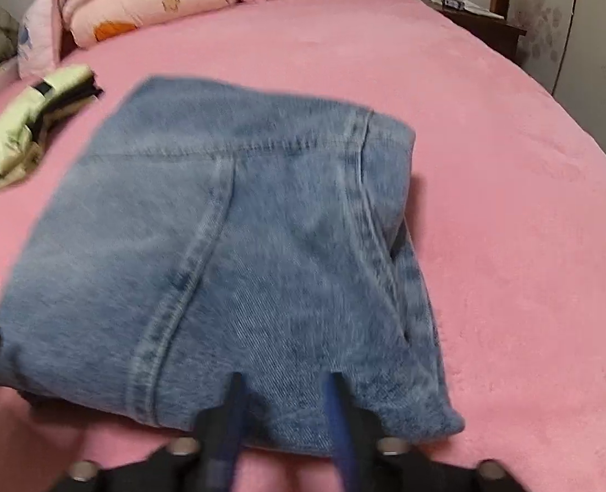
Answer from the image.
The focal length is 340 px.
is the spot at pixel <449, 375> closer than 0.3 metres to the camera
yes
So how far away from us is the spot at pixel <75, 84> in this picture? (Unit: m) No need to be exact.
~0.44 metres
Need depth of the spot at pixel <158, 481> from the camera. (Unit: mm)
~53 millimetres
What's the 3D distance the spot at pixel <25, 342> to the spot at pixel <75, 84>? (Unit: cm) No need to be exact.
~53 centimetres
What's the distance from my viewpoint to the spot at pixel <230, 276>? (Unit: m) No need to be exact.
~0.16 metres
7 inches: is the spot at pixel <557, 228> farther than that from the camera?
yes
